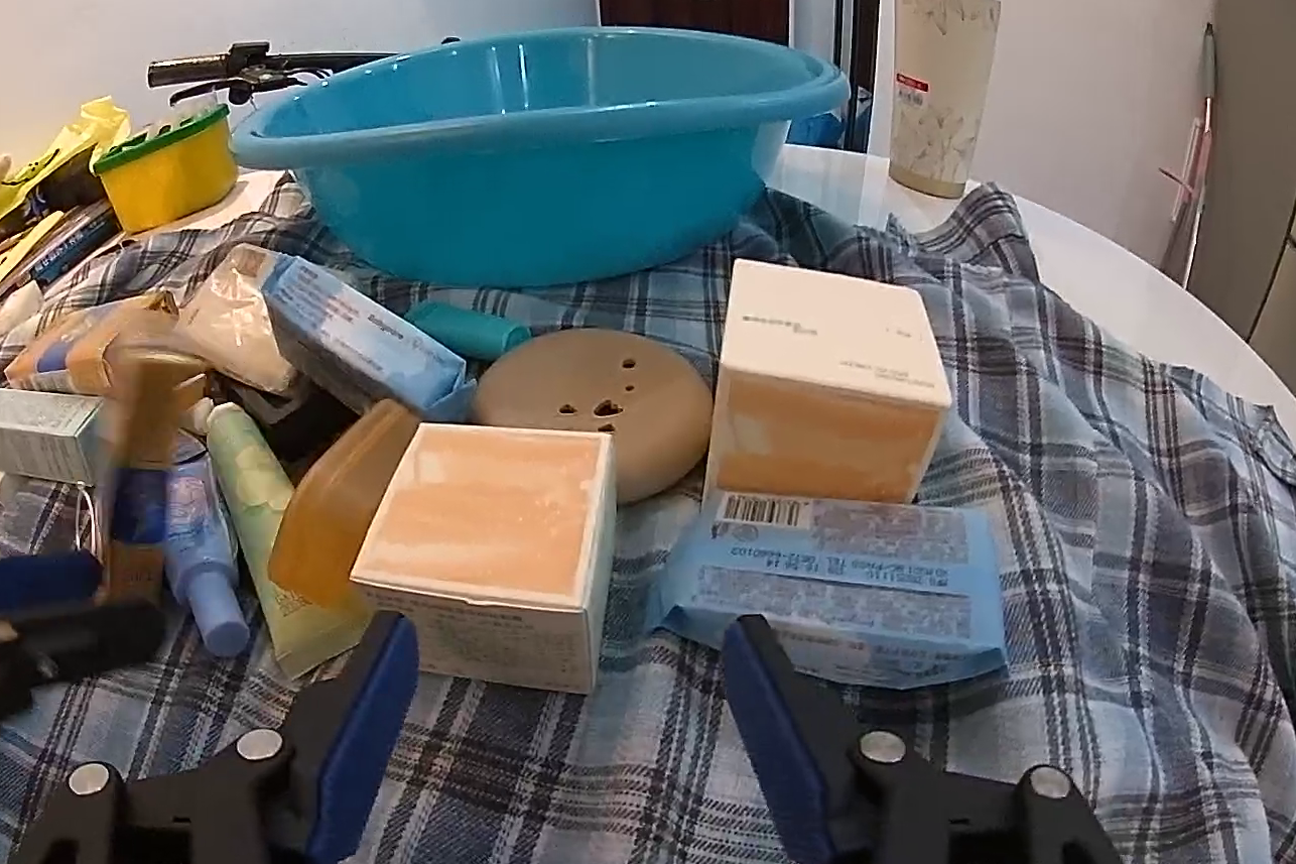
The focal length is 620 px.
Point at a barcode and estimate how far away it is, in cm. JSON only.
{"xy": [762, 510], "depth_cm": 15.0}
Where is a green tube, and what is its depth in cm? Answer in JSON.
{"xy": [254, 487], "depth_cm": 18.6}
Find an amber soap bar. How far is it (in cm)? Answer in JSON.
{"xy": [335, 517], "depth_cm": 14.3}
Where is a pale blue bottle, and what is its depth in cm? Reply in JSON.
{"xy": [204, 558], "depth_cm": 16.4}
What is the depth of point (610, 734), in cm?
13.7
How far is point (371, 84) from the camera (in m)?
0.38
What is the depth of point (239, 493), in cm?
18.6
